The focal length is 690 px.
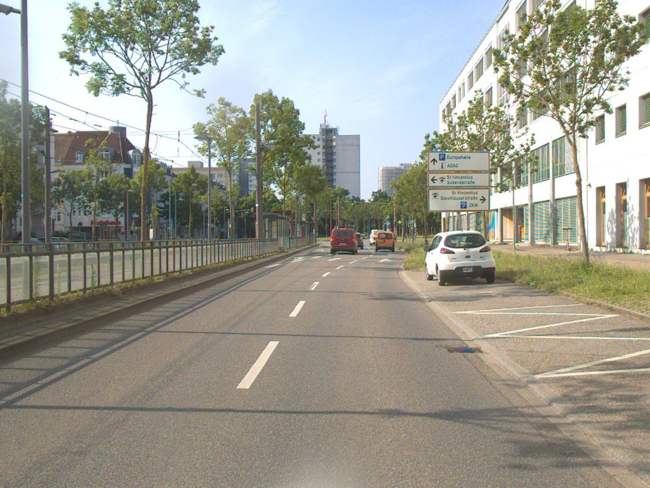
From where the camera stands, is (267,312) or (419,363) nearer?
(419,363)

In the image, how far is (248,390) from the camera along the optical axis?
707 cm

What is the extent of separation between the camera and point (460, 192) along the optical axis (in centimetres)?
3001

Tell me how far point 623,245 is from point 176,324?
2620cm

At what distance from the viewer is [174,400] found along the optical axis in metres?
6.44

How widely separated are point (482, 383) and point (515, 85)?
49.3 feet

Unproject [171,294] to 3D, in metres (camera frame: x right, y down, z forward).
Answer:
(-3.52, 1.10, 15.83)

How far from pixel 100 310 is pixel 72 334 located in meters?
1.96

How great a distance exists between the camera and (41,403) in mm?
6289

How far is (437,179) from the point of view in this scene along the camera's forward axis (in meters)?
30.0

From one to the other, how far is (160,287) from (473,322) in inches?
322

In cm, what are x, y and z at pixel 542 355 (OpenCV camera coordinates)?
(280, 137, 879)

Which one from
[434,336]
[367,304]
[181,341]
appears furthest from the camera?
[367,304]

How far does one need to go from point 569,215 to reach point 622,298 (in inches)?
1136

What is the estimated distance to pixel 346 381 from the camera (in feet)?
23.8

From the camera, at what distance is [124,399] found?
6458mm

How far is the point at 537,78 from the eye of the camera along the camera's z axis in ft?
60.7

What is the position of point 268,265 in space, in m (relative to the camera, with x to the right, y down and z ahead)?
(-2.60, 0.93, 31.45)

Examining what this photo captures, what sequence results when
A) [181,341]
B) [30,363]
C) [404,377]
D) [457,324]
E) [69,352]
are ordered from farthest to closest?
[457,324] > [181,341] > [69,352] > [30,363] > [404,377]

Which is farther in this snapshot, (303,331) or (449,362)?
(303,331)

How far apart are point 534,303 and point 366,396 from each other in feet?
27.9

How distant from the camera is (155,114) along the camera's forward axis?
18.3m

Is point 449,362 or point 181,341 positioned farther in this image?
point 181,341
